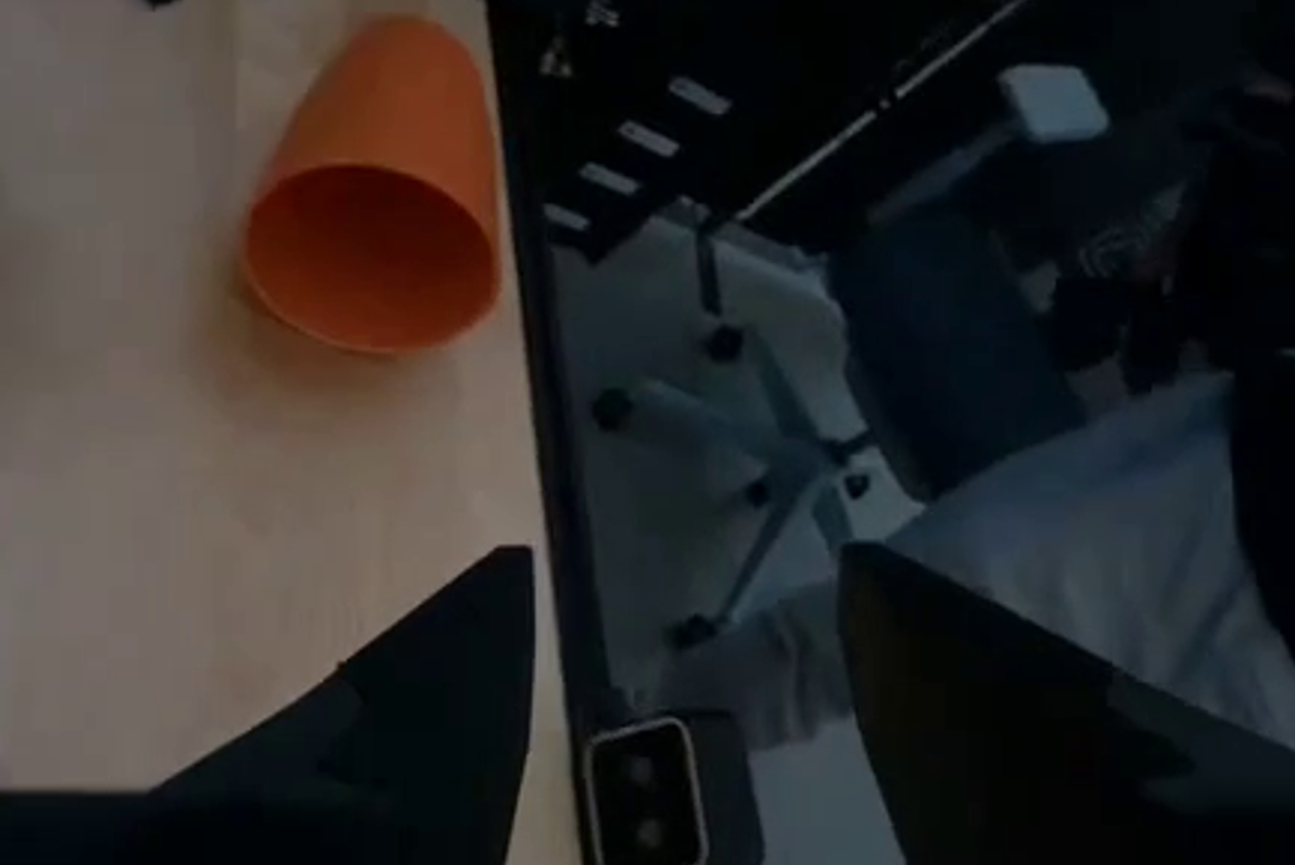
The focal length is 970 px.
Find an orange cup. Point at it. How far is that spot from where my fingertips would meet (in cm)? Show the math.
Where the fingertips would meet: at (683, 585), depth ≈ 11.0 cm
Orange cup: at (369, 258), depth ≈ 32.3 cm
Forward = object depth − fingertip depth = 32.3 − 11.0 = 21.3 cm
Right of the fingertips ≈ -8.5 cm
Down from the fingertips ≈ -7.1 cm
Distance = √(forward² + right² + down²) = √(21.3² + (-8.5)² + (-7.1)²) = 24.0 cm
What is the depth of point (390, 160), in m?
0.26
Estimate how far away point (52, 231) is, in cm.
27.4
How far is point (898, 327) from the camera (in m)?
1.34
